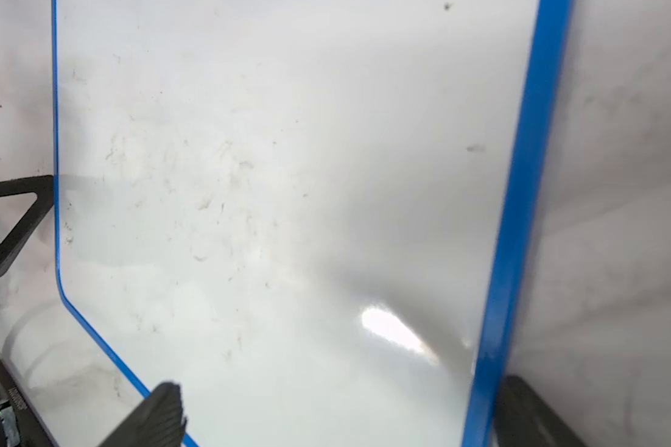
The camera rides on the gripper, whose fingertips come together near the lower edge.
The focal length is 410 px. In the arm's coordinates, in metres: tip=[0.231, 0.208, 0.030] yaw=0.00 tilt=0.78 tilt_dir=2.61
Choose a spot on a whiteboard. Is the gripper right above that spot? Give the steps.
Whiteboard: pixel (307, 52)
Spot straight below the gripper: (396, 372)
Gap right in the picture ≈ -0.032 m
Gap up in the picture ≈ 0.084 m
Picture right, in the arm's axes = (cos(yaw), sin(yaw)) = (cos(0.00), sin(0.00)) = (1.000, 0.000)
Picture up, in the arm's axes = (-sin(yaw), cos(yaw)) = (0.000, 1.000)
Move = gap right × picture right + gap up × picture up = -0.032 × (1.000, 0.000) + 0.084 × (0.000, 1.000) = (-0.032, 0.084) m
New position = tip + move = (0.231, 0.208) + (-0.032, 0.084) = (0.199, 0.292) m
Distance to move = √((-0.032)² + 0.084²) = 0.090 m
Lined up (within 0.02 m)? 0.090 ≥ 0.02, so no
